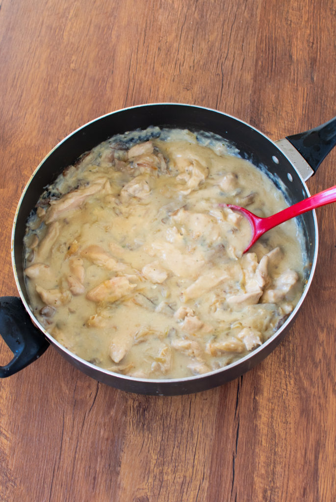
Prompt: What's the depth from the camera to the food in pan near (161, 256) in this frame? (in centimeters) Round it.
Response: roughly 67 centimeters

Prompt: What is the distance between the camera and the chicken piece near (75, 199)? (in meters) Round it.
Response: roughly 0.69 meters

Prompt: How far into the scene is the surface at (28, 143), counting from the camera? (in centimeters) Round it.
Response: roughly 74 centimeters

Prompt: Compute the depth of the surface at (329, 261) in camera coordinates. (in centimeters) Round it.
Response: roughly 68 centimeters

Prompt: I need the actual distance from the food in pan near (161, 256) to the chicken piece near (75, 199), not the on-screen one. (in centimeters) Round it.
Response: roughly 10 centimeters

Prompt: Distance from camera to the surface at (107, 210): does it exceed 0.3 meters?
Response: yep

